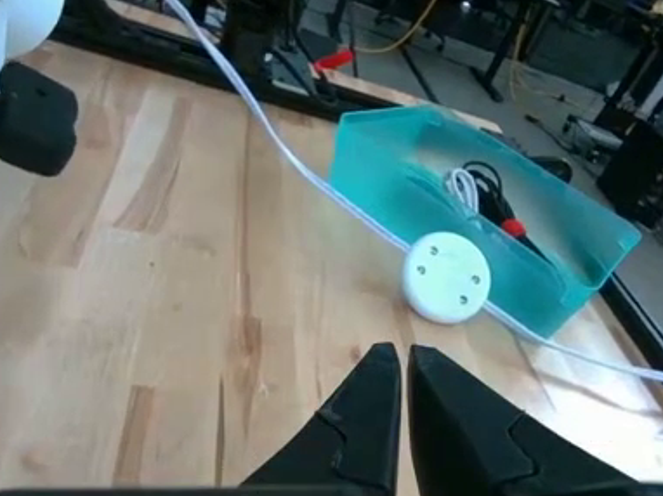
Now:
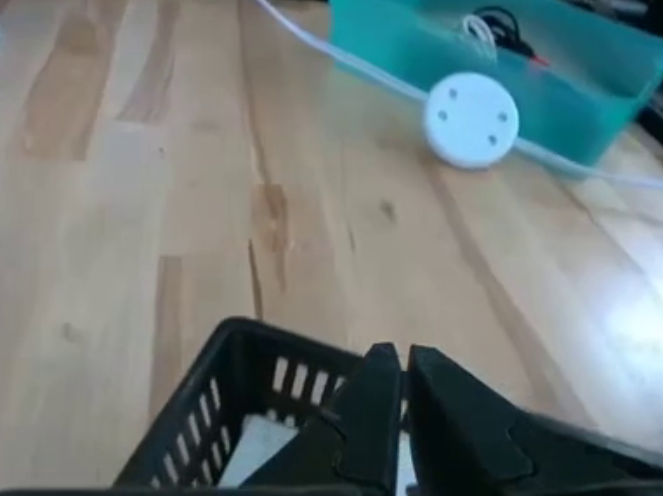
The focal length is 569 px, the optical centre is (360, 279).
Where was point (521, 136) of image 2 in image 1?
[490, 299]
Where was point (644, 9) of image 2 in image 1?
[619, 143]
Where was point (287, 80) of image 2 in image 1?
[282, 203]
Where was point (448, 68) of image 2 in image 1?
[432, 224]
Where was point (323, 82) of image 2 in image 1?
[315, 209]
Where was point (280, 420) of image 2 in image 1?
out of view
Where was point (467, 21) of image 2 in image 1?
[456, 174]
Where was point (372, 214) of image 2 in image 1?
[341, 360]
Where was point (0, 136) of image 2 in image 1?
out of view
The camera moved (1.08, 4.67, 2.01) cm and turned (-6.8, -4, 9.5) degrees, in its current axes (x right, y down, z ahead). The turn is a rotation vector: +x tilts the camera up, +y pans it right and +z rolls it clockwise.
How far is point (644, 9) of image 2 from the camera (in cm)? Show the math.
Same point in image 1: (619, 143)
Lens distortion: small
With the camera's turn undone = (619, 143) rotated by (6.8, 4, -9.5) degrees = (646, 15)
Parallax in y = 15 − 9 = 6 px, too small to triangulate
Depth ≈ 340.8 cm
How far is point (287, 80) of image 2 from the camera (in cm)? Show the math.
Same point in image 1: (282, 203)
Lens distortion: small
With the camera's turn undone = (282, 203) rotated by (6.8, 4, -9.5) degrees = (304, 145)
Parallax in y = 145 − 80 = 65 px
Pixels from centre = 145 − 279 = -134 px
Depth = (focal length × move down − pixels from centre × move ahead) ÷ parallax = (569 × 4.67 − (-134) × 2.01) ÷ 65 = (2657.23 − (-269.34)) ÷ 65 = 2926.57 ÷ 65 = 45.0 cm
